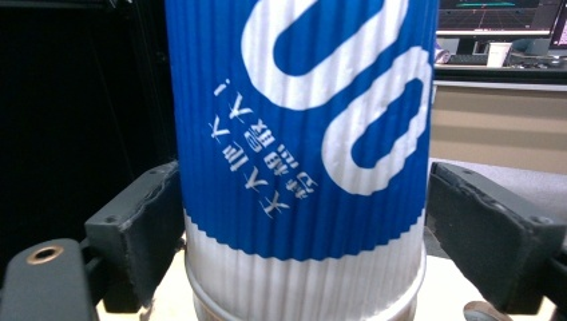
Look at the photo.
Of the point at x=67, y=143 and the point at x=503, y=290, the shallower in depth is the point at x=503, y=290.
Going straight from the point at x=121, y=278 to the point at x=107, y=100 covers 1.292 m.
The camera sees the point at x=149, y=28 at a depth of 1.172 m.
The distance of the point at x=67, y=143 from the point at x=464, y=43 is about 1.836 m.
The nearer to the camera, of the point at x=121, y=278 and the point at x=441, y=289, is the point at x=121, y=278.
